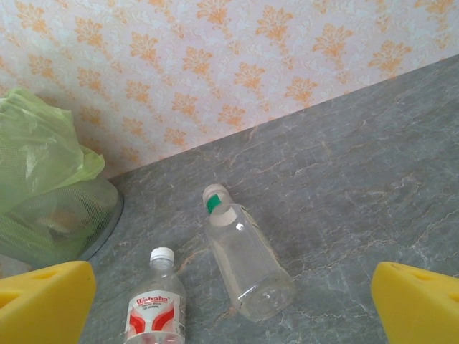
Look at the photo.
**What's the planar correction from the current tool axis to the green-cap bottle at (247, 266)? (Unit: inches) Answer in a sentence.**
To center the green-cap bottle at (247, 266) on the tool axis, the gripper moves 0.6 in right and 5.4 in down.

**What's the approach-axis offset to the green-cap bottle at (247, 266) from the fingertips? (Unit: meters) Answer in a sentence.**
Projected onto the approach axis, the distance from the fingertips to the green-cap bottle at (247, 266) comes to 0.142 m.

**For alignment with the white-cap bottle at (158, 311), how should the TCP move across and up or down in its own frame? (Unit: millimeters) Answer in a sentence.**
The alignment correction needed for the white-cap bottle at (158, 311) in the tool frame is 83 mm left and 205 mm down.

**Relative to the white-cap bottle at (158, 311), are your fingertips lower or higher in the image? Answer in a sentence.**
The fingertips are higher in the image.

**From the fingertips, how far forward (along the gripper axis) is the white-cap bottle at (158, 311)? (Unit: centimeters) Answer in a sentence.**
In the pointing direction, the distance still to close between the jaws and the white-cap bottle at (158, 311) is 14.1 cm.

